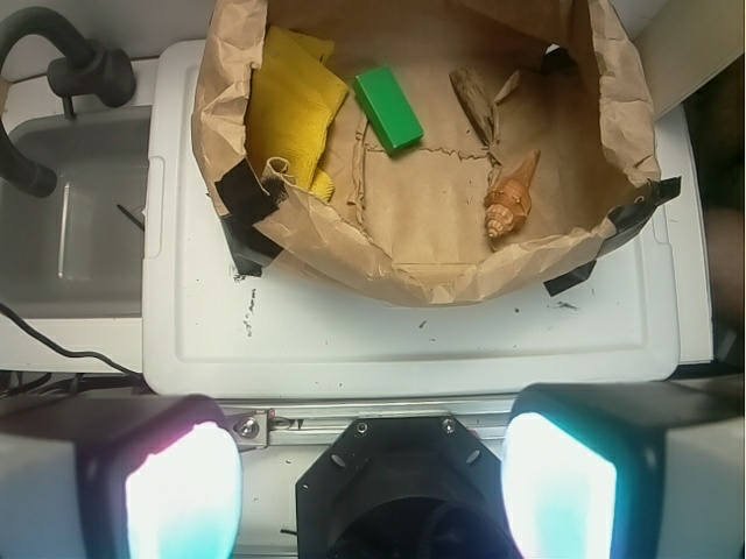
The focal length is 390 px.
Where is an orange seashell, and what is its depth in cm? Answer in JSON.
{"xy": [513, 200], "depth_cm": 26.6}
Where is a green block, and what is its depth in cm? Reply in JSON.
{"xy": [387, 107], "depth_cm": 27.8}
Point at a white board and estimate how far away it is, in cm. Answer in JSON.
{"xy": [351, 339], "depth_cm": 28.2}
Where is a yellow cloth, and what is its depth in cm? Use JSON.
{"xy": [290, 103], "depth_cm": 26.7}
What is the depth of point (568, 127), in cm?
27.7
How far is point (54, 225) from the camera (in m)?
0.375
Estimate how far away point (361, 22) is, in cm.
27.4
